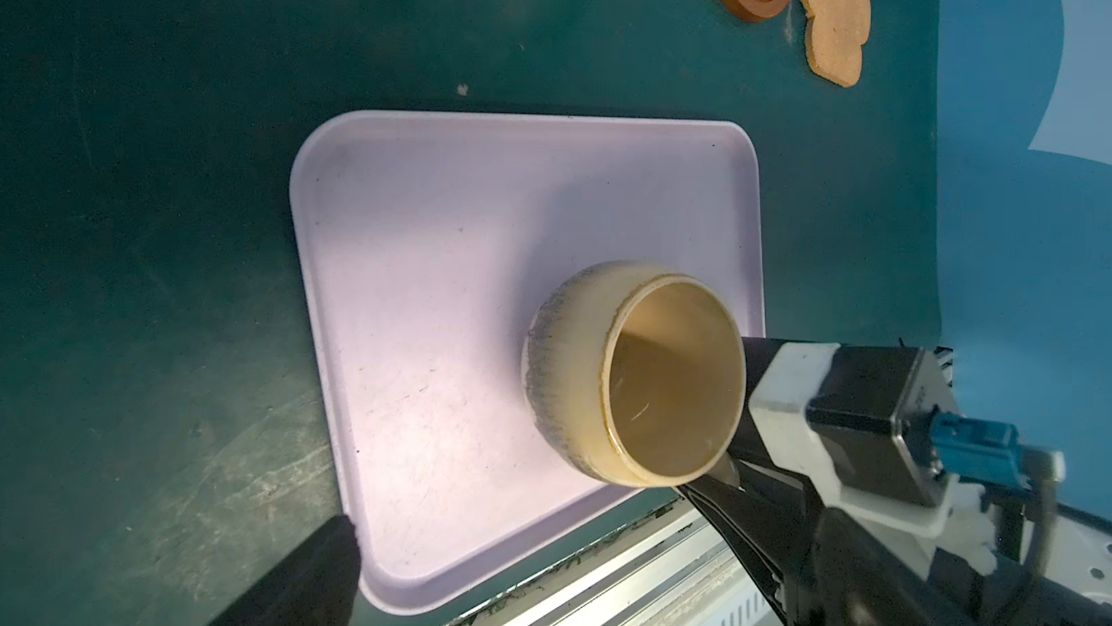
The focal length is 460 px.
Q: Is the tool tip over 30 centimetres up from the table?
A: no
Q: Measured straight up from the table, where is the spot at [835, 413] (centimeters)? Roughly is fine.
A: 17
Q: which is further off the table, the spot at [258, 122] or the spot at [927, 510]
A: spot at [927, 510]
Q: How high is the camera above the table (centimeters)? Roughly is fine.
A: 23
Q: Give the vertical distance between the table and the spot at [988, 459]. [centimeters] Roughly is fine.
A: 20
